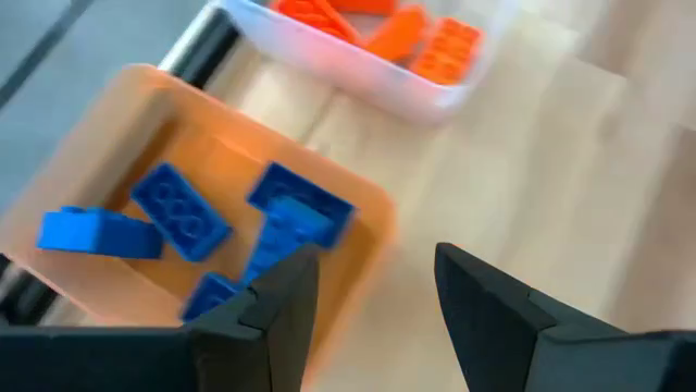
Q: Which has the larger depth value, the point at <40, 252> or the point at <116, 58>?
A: the point at <116, 58>
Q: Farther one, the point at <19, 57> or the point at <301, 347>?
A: the point at <19, 57>
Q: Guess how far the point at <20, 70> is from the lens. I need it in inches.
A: 53 inches
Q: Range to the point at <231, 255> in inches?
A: 9 inches
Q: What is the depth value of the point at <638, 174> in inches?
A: 9 inches
